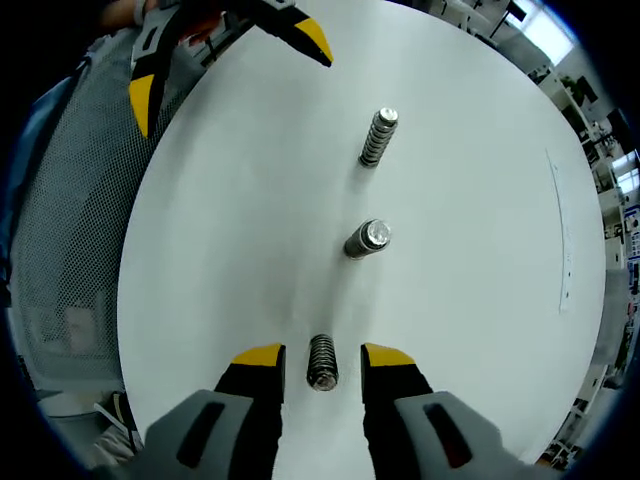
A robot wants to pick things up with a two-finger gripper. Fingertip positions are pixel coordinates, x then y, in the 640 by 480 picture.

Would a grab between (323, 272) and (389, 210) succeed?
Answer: Yes

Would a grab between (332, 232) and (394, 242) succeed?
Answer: Yes

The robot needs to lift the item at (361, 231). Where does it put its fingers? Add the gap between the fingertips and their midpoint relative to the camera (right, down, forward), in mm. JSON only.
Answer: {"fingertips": [[344, 216], [380, 270]], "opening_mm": 39, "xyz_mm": [23, -2, 123]}

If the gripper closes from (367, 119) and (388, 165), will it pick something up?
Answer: Yes

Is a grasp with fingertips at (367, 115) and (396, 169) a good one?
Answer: Yes

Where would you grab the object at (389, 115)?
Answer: [[344, 137], [407, 145]]

